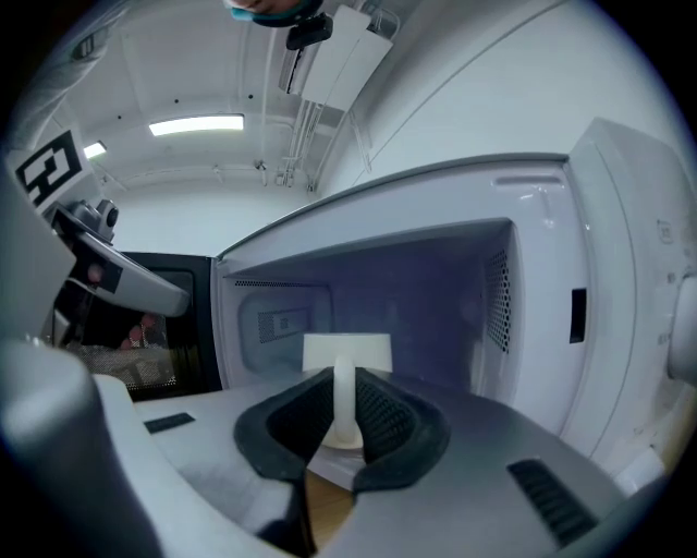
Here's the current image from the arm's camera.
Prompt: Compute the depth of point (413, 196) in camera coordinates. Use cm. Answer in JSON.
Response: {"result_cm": 7.0}

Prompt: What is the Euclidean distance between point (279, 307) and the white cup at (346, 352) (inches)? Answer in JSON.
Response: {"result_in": 8.4}

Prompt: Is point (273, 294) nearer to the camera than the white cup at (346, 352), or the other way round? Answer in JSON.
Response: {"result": "white cup at (346, 352)"}

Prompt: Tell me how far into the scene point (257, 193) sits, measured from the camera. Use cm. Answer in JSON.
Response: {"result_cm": 242.2}

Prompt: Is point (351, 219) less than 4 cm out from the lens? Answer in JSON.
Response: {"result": false}

